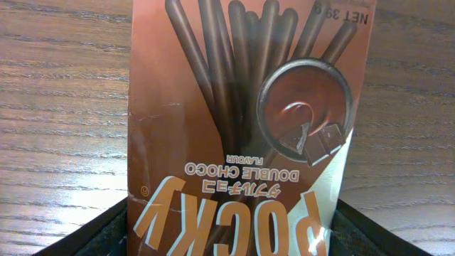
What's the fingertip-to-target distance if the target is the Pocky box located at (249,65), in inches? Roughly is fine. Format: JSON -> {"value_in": 2}
